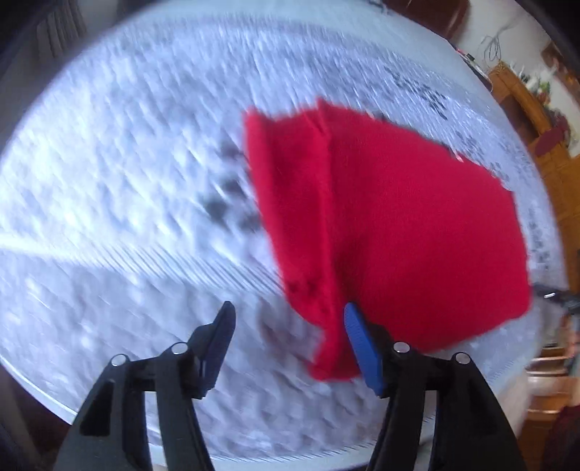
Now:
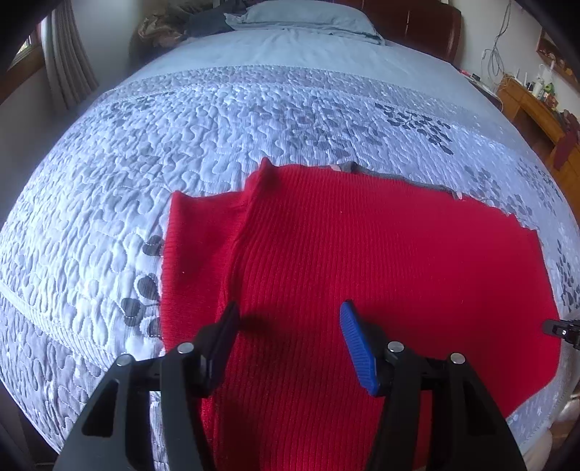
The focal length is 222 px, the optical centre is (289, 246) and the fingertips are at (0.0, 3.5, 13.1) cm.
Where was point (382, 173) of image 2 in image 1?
[400, 124]
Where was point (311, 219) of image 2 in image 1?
[368, 153]
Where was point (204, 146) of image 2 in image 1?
[247, 78]
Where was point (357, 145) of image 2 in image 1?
[377, 99]
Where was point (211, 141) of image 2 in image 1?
[253, 75]
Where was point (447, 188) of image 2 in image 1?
[445, 145]
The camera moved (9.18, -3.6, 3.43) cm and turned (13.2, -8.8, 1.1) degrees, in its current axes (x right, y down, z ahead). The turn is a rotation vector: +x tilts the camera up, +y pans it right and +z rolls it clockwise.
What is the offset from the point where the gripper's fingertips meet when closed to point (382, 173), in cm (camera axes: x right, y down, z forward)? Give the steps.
Same point in image 1: (400, 124)
Lens distortion: too large to triangulate
Depth by eye ≈ 23.8 cm
Right of the camera ≈ 11.0 cm
Down from the camera ≈ -8.6 cm
Offset = (right, down, depth) − fingertips = (11.0, -8.6, 23.8) − (0.0, 3.5, 13.1) = (11.0, -12.1, 10.7) cm
Would closing now pinch that exact spot? no
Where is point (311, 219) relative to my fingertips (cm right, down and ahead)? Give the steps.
Same point in image 1: (368, 153)
Lens distortion: too large to triangulate
Depth by eye ≈ 17.5 cm
Right of the camera = (x − centre x) × depth / focal length = (311 − 289) × 17.5 / 222 = 1.7 cm
Down from the camera = (y − centre y) × depth / focal length = (219 − 246) × 17.5 / 222 = -2.1 cm
Offset = (right, down, depth) − fingertips = (1.7, -2.1, 17.5) − (0.0, 3.5, 13.1) = (1.7, -5.6, 4.4) cm
Would closing now pinch that exact spot? no
